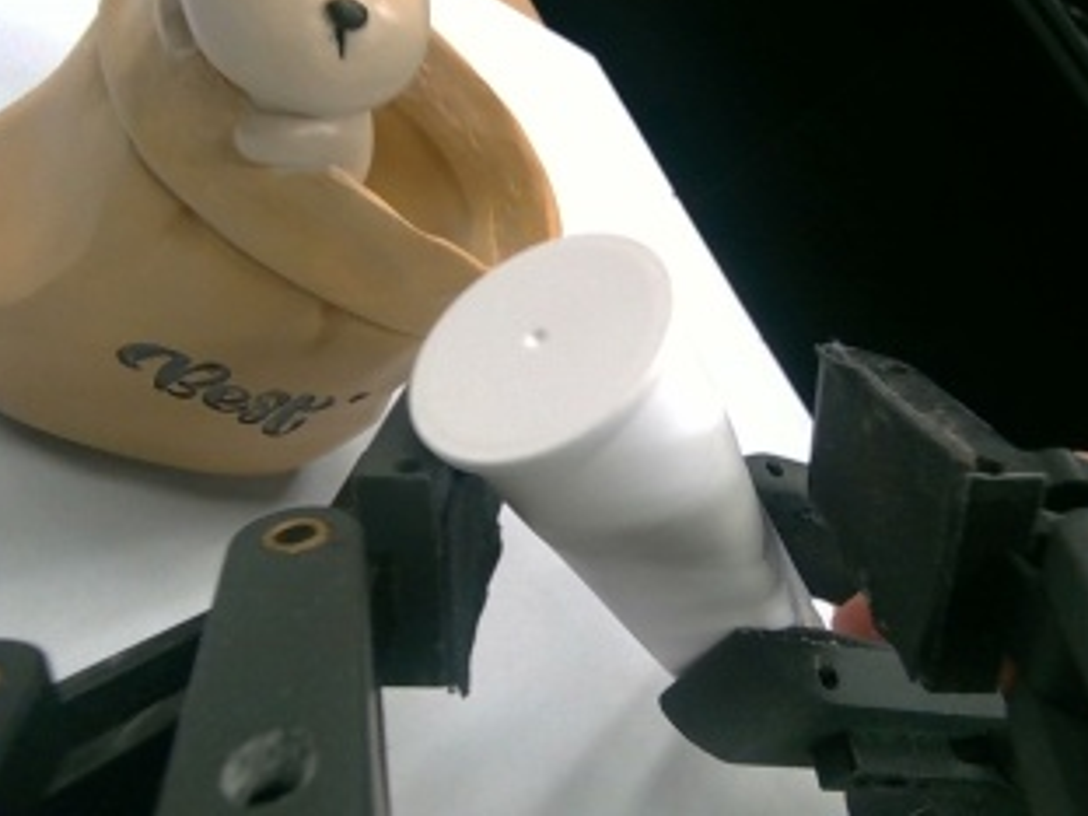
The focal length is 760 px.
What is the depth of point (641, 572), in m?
0.091
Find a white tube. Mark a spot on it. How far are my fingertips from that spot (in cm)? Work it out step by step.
Where the fingertips would meet: pixel (649, 439), depth ≈ 11.2 cm
White tube: pixel (561, 393), depth ≈ 7.6 cm
Forward = object depth - fingertip depth = 7.6 - 11.2 = -3.6 cm
Right of the fingertips ≈ -1.2 cm
Down from the fingertips ≈ -0.7 cm
Total distance = √(forward² + right² + down²) = √((-3.6)² + (-1.2)² + (-0.7)²) = 3.9 cm
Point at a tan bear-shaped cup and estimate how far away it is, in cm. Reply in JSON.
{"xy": [211, 225], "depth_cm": 10.0}
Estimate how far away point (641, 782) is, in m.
0.199
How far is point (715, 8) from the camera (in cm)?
112.2
